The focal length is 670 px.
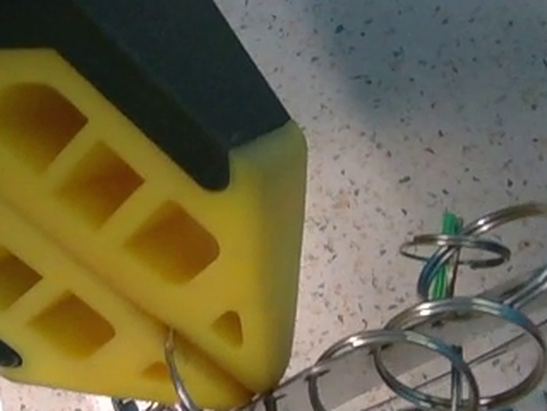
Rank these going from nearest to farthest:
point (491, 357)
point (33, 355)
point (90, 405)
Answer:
point (33, 355), point (491, 357), point (90, 405)

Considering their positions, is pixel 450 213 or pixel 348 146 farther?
pixel 348 146

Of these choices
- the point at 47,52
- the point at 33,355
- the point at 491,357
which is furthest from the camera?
the point at 491,357

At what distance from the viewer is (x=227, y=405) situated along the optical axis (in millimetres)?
97

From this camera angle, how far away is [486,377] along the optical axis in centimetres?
23.0

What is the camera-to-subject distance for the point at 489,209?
0.821 ft

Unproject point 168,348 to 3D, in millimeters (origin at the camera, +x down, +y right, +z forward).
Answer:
(20, -15, 92)

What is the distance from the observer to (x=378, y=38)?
0.936 ft

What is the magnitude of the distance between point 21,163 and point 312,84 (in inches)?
8.43

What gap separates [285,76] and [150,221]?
214 mm

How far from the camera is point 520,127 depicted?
259 mm

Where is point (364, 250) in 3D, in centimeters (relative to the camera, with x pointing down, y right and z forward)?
(1.7, 3.3, 25.5)

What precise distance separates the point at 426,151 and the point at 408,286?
0.05 m

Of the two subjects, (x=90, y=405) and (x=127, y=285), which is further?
(x=90, y=405)

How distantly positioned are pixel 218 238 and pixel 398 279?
174 millimetres

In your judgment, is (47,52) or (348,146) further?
(348,146)

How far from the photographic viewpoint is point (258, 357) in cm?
9.3

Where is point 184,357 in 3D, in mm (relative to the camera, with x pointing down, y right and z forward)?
(22, -13, 94)

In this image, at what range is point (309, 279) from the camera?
0.837 ft

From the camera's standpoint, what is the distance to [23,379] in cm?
9.7

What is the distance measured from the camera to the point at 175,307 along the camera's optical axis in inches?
3.48

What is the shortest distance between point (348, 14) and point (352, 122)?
50mm

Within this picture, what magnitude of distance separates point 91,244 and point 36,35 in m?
0.03
